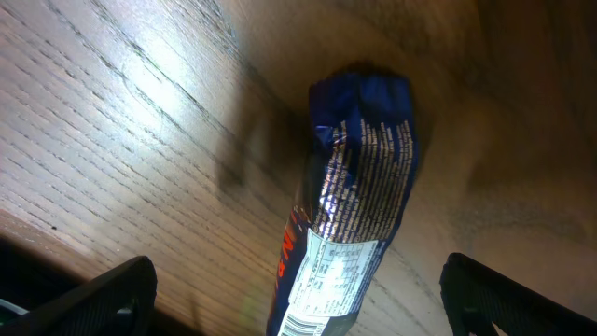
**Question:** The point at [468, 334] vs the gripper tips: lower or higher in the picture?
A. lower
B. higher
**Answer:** A.

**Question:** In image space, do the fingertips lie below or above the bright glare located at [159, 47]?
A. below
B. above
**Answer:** A.

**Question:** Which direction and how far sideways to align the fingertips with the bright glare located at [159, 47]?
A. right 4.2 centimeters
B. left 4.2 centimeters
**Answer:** B.

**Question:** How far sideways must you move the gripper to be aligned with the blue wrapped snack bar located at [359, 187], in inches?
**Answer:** Right 0.7 inches.

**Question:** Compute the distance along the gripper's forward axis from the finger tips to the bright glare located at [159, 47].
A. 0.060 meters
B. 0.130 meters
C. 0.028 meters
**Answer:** C.

